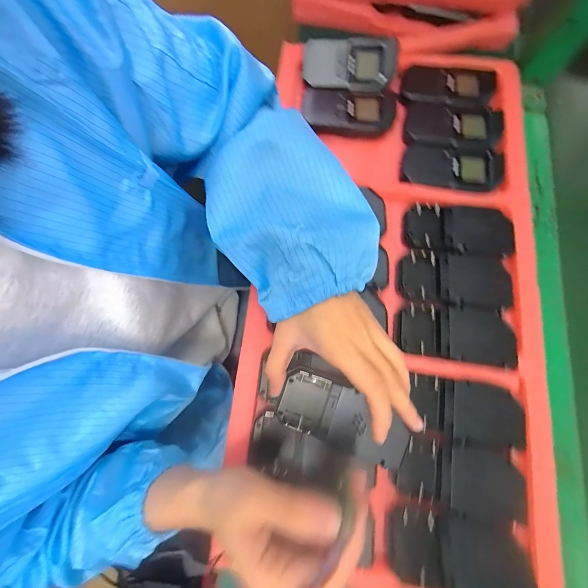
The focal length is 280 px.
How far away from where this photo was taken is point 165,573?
56.2 cm

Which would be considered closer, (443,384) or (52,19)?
(52,19)

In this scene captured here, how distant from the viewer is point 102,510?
0.233 m

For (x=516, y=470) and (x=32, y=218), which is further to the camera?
(x=516, y=470)

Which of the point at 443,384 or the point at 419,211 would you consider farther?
the point at 419,211

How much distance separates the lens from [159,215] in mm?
263

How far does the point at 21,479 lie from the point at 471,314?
399 millimetres

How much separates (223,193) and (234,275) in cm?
16.2

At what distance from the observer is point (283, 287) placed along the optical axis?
0.240m

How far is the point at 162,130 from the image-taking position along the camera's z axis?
248 mm

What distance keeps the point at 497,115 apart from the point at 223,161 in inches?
13.02

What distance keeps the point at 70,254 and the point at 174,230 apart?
0.101 metres

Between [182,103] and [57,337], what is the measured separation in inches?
8.70

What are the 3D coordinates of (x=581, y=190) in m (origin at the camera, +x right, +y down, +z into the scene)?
(0.535, -0.192, 0.526)

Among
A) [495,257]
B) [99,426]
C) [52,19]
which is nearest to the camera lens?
[52,19]

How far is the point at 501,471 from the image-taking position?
0.849 feet

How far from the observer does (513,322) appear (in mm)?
295

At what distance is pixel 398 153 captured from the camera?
346mm

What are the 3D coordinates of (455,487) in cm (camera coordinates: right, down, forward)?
(14.5, 17.4, 25.4)

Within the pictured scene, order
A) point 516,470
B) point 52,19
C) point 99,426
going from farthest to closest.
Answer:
point 516,470, point 99,426, point 52,19

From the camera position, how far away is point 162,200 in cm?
26.3

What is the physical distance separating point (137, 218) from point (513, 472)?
406mm

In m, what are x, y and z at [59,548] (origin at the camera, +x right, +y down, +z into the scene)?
(-0.208, 0.226, 0.251)
